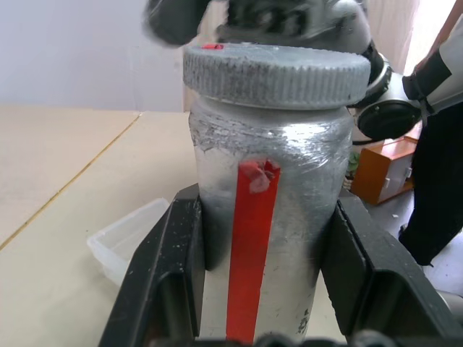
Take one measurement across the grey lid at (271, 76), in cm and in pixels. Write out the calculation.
Actual size ~ 4.4 cm
Opposite edges: (183, 70), (366, 84)
Size in the image = sqrt((366 - 183)**2 + (84 - 70)**2) = 184 px
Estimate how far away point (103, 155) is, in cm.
45.0
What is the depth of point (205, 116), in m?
0.067
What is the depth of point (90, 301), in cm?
22.4
